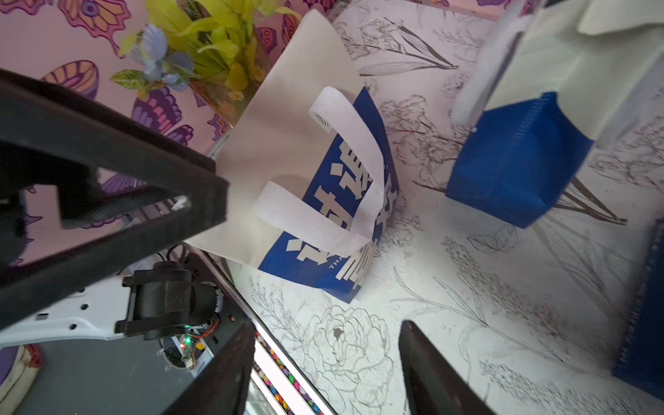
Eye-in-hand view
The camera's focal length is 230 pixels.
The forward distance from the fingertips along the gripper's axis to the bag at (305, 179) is 10.5cm.
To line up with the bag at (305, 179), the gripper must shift left.
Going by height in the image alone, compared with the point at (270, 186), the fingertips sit lower.
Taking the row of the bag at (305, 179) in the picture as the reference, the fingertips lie below it.
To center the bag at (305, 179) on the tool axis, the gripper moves 1.8cm to the left and 2.4cm up.
